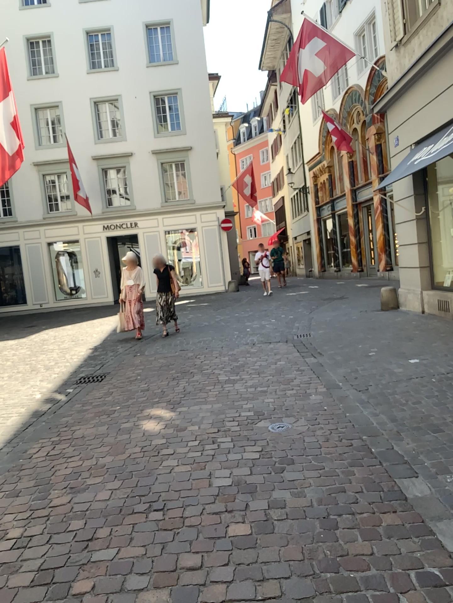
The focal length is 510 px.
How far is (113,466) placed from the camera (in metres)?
3.40

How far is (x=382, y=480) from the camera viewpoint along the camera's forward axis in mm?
2885

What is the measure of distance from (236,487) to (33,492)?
51.1 inches

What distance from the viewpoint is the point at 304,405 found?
4.39 m

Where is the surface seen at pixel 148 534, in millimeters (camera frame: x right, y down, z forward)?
(-385, 1151, 2482)

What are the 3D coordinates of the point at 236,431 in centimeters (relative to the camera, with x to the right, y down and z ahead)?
(7, 101, 388)

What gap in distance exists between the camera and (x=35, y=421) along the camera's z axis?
4883mm

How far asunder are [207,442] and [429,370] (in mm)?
2501

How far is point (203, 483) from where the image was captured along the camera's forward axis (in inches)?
119

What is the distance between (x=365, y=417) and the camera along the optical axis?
13.0 ft

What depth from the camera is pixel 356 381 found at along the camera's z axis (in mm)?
4930

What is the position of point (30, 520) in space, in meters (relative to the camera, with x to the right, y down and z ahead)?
(-1.09, 1.22, 2.81)

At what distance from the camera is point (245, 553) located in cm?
226

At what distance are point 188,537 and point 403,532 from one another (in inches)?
39.6

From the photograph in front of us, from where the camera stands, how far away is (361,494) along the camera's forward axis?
2734 millimetres
